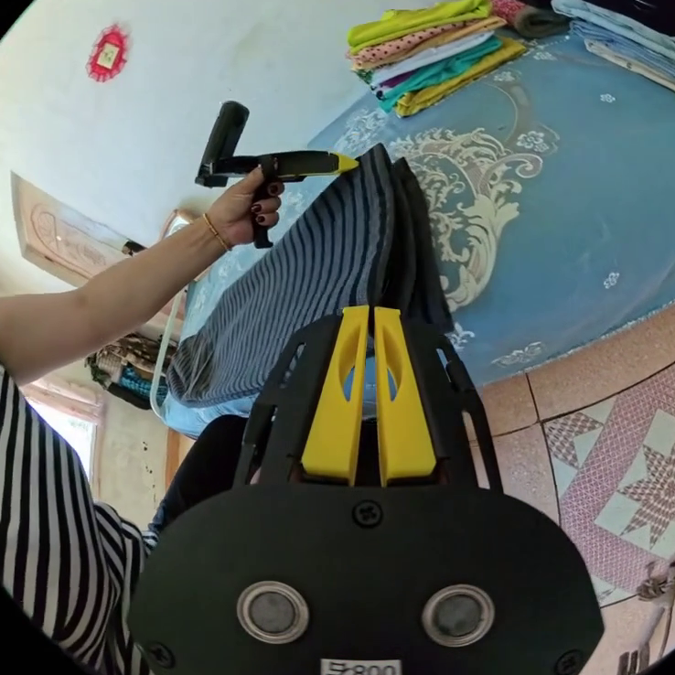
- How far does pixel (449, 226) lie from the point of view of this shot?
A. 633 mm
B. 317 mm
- B. 317 mm
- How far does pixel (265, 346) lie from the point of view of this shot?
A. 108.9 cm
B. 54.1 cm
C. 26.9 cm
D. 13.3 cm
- B. 54.1 cm
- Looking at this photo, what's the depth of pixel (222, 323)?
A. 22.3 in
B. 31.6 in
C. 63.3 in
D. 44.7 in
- B. 31.6 in
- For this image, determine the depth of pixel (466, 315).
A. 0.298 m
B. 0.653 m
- A. 0.298 m
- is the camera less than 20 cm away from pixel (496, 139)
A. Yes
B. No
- B. No
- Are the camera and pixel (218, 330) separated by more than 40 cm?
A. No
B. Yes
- B. Yes
